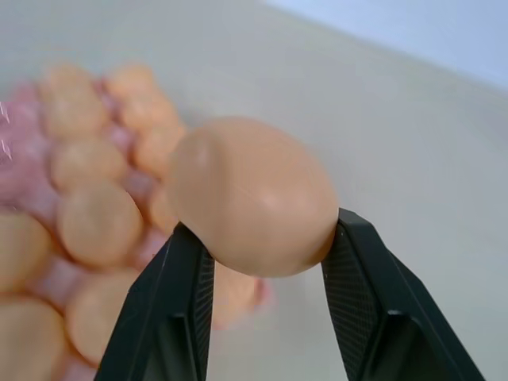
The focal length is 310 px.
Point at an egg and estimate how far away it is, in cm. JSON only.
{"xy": [248, 188], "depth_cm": 7.0}
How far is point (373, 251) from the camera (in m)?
0.07
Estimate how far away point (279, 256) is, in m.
0.07
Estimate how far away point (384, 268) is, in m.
0.07
